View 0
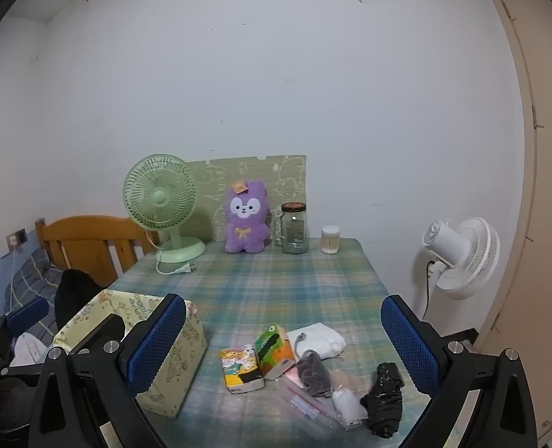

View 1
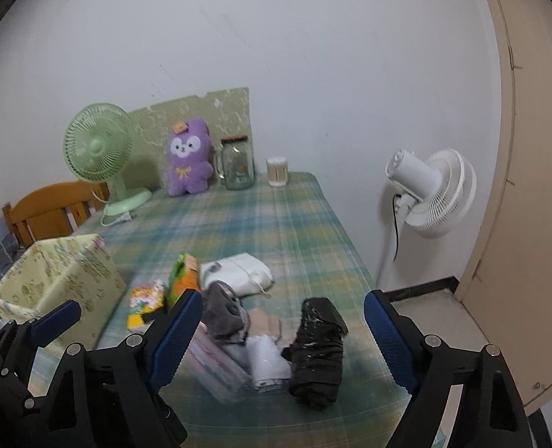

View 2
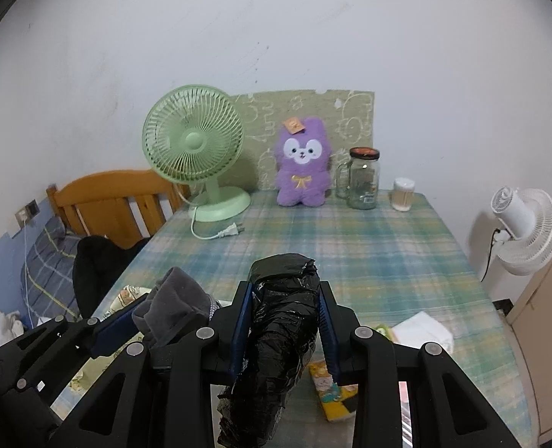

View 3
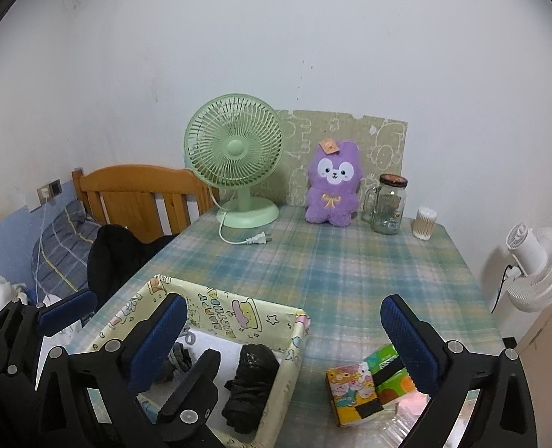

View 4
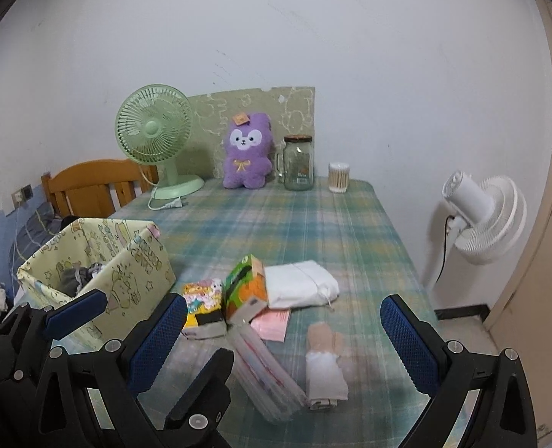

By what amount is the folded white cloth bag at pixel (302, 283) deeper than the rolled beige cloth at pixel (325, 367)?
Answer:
7.8 cm
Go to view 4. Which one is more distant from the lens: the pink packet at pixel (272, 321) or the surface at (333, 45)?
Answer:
The surface at (333, 45)
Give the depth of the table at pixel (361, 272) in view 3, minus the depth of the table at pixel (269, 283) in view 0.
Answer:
-11.8 cm
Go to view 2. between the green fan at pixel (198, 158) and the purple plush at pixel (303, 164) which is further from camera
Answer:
The purple plush
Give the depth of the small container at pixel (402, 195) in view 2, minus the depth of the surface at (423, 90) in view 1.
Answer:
-9.3 cm
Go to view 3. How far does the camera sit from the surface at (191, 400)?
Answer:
7.2 cm
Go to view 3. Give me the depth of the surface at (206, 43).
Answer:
53.5 cm
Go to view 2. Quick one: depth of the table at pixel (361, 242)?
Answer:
43.8 cm
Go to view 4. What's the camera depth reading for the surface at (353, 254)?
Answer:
35.2 cm
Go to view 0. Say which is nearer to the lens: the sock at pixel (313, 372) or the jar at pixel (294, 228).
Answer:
The sock
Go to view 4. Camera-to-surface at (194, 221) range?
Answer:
48.0 cm
